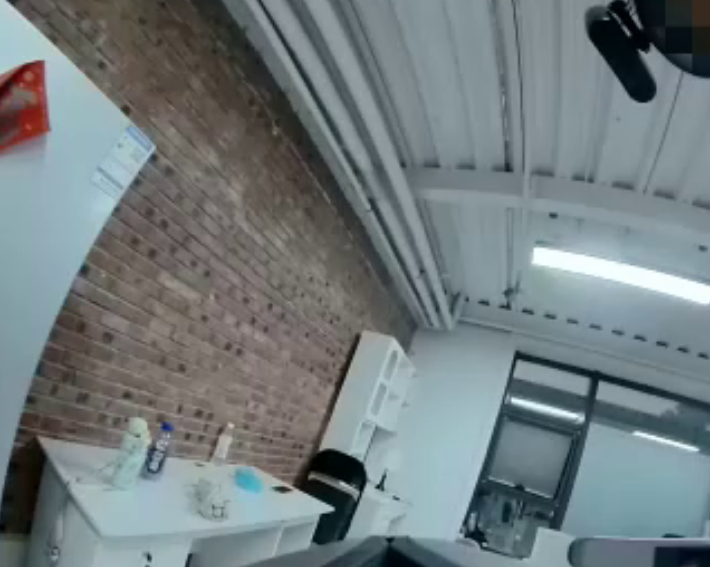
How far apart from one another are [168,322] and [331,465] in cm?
147.7

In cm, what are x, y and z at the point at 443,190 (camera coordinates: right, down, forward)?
(55.2, -60.6, 216.6)

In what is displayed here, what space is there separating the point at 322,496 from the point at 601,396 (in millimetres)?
3076

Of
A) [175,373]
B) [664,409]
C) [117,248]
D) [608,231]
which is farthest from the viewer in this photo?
[664,409]

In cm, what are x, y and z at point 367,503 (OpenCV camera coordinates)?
(6.9, 144.2, 191.4)

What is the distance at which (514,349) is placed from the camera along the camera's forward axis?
337.9 centimetres

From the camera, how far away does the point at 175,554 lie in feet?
2.365

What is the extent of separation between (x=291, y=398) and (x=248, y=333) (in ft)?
1.960

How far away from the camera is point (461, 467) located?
286.4cm

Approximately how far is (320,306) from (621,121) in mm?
2006

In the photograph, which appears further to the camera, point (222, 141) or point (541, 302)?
point (541, 302)

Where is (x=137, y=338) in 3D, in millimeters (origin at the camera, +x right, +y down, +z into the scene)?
(-830, 172, 1168)

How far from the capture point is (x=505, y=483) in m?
2.849

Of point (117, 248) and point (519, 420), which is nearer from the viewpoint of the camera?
point (117, 248)

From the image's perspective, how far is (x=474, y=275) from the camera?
325.7 centimetres

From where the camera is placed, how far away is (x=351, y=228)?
2424 millimetres

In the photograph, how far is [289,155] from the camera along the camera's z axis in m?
1.803

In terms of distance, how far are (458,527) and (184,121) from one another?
3.602 m

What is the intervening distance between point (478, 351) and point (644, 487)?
2308 mm

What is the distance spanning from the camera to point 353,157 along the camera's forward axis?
1900 mm

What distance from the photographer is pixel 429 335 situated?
375.9 cm

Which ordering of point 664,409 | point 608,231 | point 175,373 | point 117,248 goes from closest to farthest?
point 117,248 < point 175,373 < point 608,231 < point 664,409

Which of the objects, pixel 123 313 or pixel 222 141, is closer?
pixel 123 313
